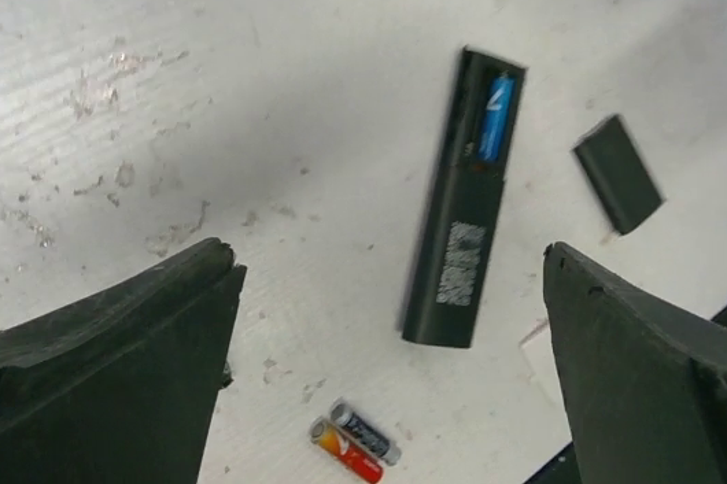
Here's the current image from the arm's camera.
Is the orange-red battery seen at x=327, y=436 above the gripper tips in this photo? No.
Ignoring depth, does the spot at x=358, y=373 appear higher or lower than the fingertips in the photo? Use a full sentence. The spot at x=358, y=373 is lower in the photo.
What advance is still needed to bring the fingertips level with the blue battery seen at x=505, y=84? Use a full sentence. Along the gripper's pointing direction, the blue battery seen at x=505, y=84 lies ahead of the fingertips by 6.0 in.
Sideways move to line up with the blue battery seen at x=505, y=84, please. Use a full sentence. To line the gripper up with the blue battery seen at x=505, y=84, it needs to move 2.1 in to the right.
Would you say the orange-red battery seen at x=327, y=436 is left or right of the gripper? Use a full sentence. Relative to the end effector, the orange-red battery seen at x=327, y=436 falls on the left.
